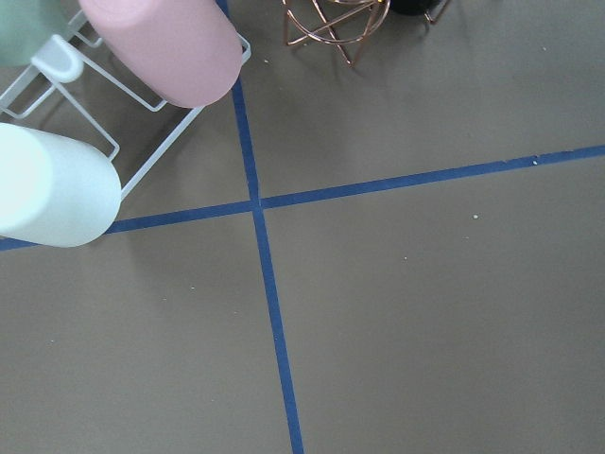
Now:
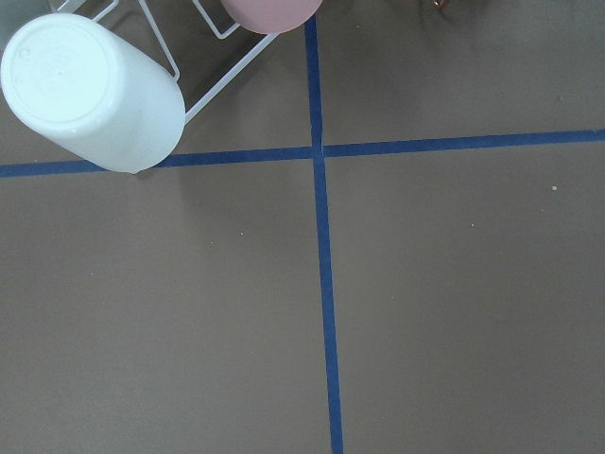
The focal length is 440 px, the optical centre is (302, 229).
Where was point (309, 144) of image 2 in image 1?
[247, 198]
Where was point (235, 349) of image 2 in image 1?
[196, 399]
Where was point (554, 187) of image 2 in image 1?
[475, 216]
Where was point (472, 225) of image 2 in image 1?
[405, 257]
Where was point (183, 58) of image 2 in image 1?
[122, 132]
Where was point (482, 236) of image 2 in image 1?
[415, 266]
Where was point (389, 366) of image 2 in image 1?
[344, 398]
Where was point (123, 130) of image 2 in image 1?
[57, 218]
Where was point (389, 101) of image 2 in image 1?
[317, 152]
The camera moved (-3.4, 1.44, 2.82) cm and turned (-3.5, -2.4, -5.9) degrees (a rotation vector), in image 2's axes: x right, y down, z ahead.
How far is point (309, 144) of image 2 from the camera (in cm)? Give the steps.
In image 1: (247, 198)
Lens distortion: small
Corrected for the turn = (247, 198) rotated by (3.5, 2.4, 5.9) degrees = (270, 166)
Disparity in x = 270 - 309 = -39 px
Pixels from centre = 270 - 302 = -32 px
Depth = (focal length * move right - pixels from centre * move ahead) / disparity = (440 * (-3.4) - (-32) * 2.82) / (-39) = (-1496 - (-90.24)) / (-39) = -1405.76 / (-39) = 36.0 cm
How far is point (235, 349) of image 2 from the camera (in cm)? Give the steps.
In image 1: (196, 399)
Lens distortion: small
Corrected for the turn = (196, 399) rotated by (3.5, 2.4, 5.9) degrees = (202, 357)
Disparity in x = 202 - 235 = -33 px
Pixels from centre = 202 - 302 = -100 px
Depth = (focal length * move right - pixels from centre * move ahead) / disparity = (440 * (-3.4) - (-100) * 2.82) / (-33) = (-1496 - (-282)) / (-33) = -1214 / (-33) = 36.8 cm
